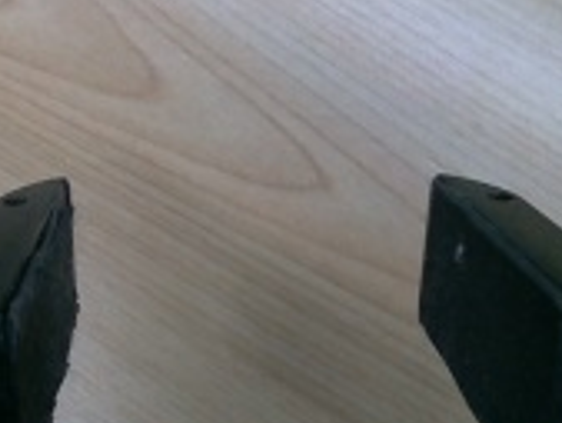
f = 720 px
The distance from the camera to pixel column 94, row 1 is fifteen centimetres.
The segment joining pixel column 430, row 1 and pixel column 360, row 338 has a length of seven centimetres.
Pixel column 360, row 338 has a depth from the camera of fifteen centimetres.
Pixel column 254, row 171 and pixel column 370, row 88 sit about three centimetres from each other.
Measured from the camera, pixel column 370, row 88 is fifteen centimetres away.
